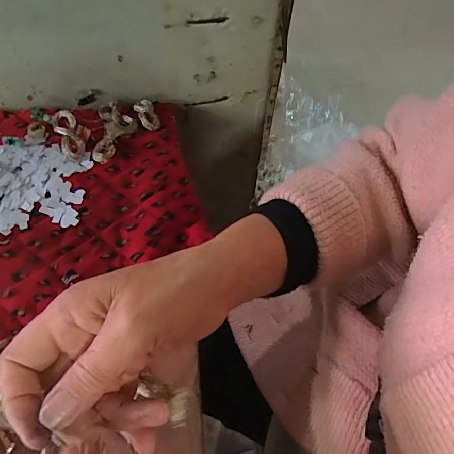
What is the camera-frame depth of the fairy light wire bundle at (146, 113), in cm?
42.2
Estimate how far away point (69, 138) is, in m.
0.394
